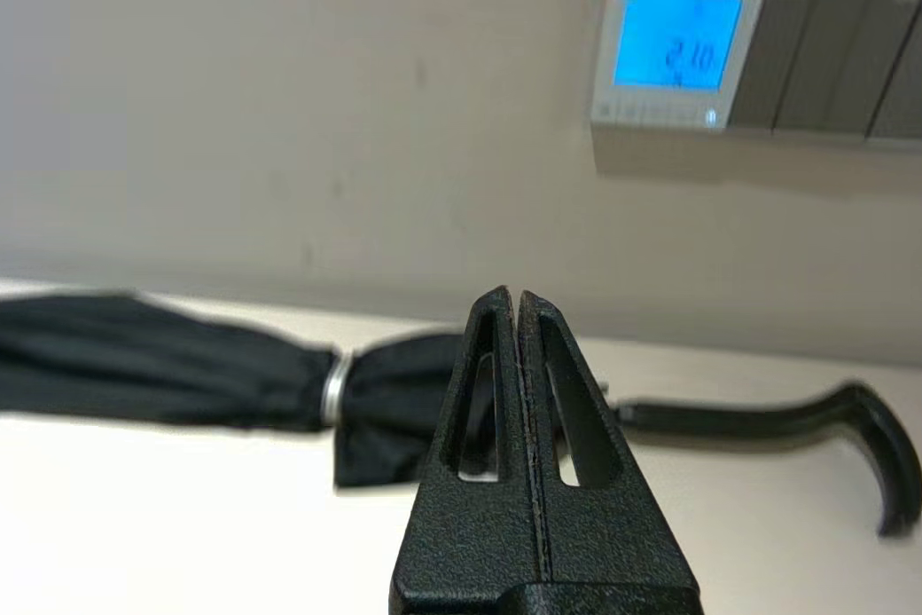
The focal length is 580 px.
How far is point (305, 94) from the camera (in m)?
0.41
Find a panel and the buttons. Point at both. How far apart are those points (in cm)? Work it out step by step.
Panel: pixel (672, 59), depth ~ 34.4 cm
Buttons: pixel (653, 114), depth ~ 36.4 cm
Difference across the image ~ 2.6 cm
Depth difference = 36.4 - 34.4 = 2.0 cm
Straight-line distance = sqrt(difference across the image**2 + depth difference**2) = sqrt(2.6**2 + 2.0**2) = 3.3 cm
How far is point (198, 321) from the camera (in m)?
0.40
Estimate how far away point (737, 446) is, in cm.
37.9
